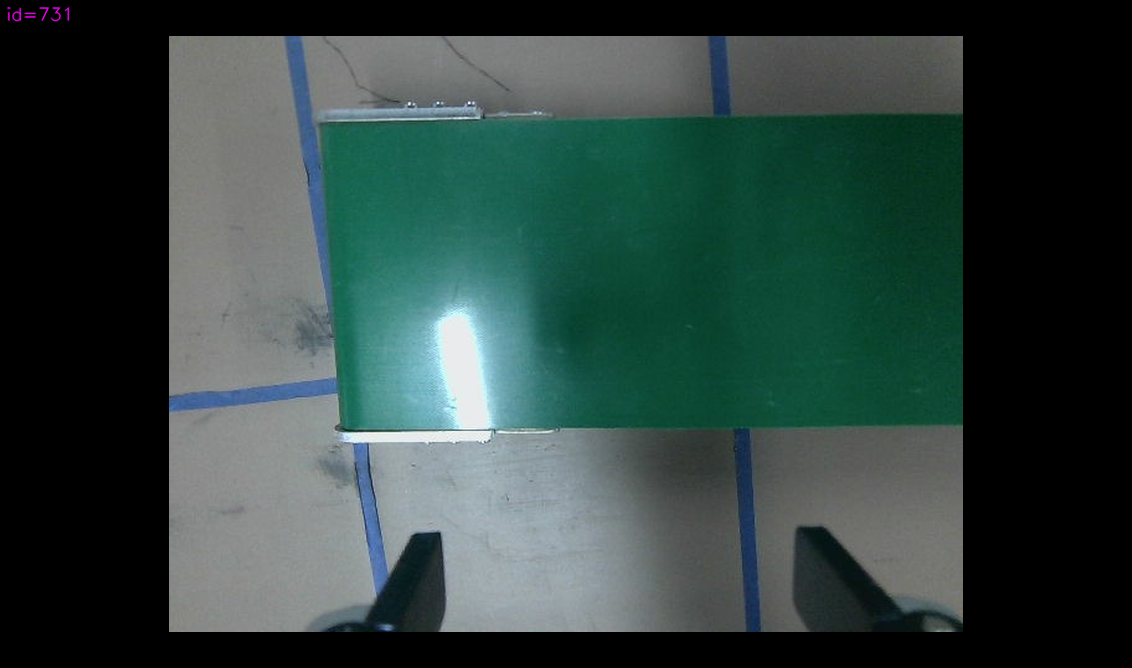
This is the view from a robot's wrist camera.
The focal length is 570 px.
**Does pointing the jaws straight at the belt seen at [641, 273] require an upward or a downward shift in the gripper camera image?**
Up.

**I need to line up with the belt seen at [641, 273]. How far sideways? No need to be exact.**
Right: 1 inch.

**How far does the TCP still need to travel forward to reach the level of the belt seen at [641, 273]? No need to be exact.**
5 inches.

